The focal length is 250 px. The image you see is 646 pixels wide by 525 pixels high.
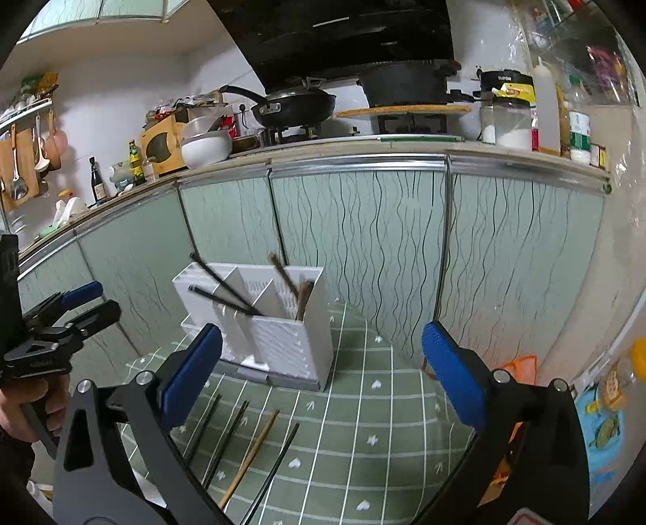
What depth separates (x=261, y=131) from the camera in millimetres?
1000

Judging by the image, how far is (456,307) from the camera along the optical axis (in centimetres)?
56.4

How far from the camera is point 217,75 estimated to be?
1110 mm

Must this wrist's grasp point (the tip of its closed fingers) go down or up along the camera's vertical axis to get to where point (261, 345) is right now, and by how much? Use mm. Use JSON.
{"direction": "down", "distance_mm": 83}

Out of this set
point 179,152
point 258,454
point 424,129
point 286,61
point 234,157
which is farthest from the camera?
point 179,152

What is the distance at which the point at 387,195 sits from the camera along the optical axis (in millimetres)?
531

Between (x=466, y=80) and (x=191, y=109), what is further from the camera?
(x=191, y=109)

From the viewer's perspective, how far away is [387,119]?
0.724m

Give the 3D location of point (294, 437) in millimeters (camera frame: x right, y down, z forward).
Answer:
(-36, 254, 282)

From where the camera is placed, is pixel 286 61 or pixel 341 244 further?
pixel 286 61

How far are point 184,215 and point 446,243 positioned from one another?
0.914 metres

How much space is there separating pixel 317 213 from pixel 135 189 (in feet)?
2.121

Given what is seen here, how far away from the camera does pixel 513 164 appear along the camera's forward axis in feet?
1.182

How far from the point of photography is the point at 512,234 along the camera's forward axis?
42.1 cm

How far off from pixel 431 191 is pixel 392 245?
0.163m

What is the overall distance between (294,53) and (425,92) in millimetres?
636

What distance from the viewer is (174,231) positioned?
2.761 ft

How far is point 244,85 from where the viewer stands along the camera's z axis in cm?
109.3

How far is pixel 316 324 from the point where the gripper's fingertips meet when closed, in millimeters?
188

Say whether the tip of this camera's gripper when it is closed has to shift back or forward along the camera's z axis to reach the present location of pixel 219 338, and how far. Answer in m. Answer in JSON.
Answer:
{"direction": "back", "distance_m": 0.027}

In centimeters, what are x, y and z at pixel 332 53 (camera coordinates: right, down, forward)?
(5.1, -85.9, 77.9)

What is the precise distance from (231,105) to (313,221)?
103.0cm

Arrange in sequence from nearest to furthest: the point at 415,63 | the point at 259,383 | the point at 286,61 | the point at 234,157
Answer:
the point at 259,383
the point at 415,63
the point at 234,157
the point at 286,61

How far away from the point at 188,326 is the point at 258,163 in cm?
46.6

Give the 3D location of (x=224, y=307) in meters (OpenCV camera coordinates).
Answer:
(-0.129, 0.067, 0.312)

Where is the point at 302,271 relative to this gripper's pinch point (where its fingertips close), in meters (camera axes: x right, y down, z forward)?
(-0.025, -0.018, 0.209)

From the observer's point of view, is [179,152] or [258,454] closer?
[258,454]
